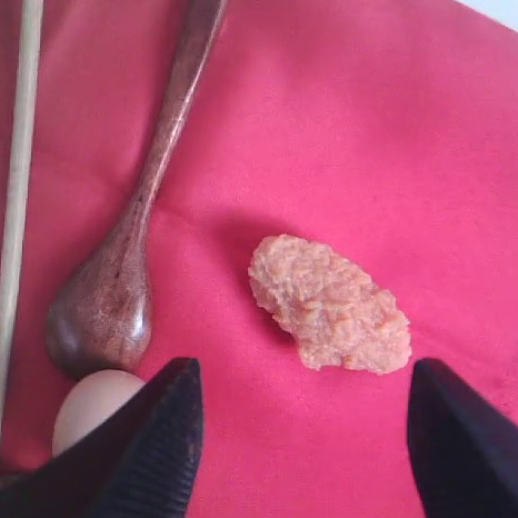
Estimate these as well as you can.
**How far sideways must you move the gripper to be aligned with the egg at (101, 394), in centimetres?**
Left 7.2 centimetres.

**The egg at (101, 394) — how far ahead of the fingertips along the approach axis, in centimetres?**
About 6.4 centimetres.

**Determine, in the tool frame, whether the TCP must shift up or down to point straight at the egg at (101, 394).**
Down.

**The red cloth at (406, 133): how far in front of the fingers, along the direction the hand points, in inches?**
About 4.9 inches.

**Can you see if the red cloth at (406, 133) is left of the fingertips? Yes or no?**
No.

